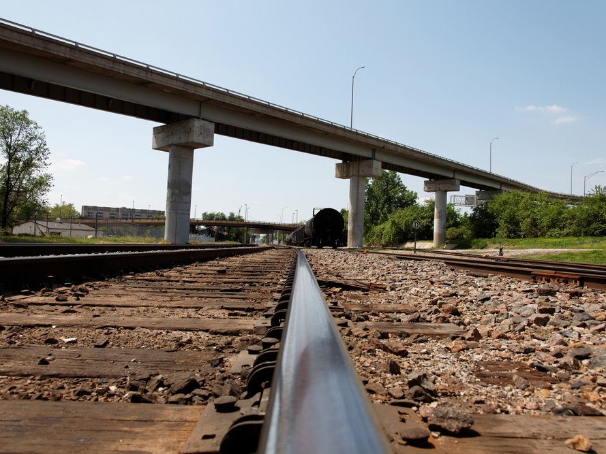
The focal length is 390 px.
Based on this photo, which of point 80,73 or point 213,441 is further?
point 80,73

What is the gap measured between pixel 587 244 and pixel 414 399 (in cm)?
2645

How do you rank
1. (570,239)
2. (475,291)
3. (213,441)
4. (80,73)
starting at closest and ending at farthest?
(213,441) → (475,291) → (80,73) → (570,239)

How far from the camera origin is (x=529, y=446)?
49.4 inches

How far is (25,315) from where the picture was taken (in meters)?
2.69

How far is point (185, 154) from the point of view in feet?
81.0

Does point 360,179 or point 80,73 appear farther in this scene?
point 360,179

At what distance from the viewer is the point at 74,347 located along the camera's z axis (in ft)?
6.68

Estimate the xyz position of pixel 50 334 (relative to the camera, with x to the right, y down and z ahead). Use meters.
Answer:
(-1.46, 0.62, 2.24)

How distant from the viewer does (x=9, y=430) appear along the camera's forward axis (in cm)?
113

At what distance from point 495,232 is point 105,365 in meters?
43.1

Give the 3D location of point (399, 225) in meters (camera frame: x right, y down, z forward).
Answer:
(11.98, -0.18, 48.82)

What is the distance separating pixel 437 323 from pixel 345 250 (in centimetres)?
2008

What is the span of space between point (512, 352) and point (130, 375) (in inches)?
84.3

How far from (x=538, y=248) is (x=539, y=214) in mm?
11508

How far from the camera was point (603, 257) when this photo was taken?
15.5 metres

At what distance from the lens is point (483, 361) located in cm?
221

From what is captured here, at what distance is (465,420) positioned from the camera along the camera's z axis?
1342 mm

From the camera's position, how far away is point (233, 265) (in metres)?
8.20

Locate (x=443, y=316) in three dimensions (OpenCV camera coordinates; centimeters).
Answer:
(119, 75, 333)

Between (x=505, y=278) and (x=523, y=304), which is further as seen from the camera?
(x=505, y=278)

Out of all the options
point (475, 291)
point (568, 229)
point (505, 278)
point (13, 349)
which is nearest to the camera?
point (13, 349)

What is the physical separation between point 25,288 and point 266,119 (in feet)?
84.1
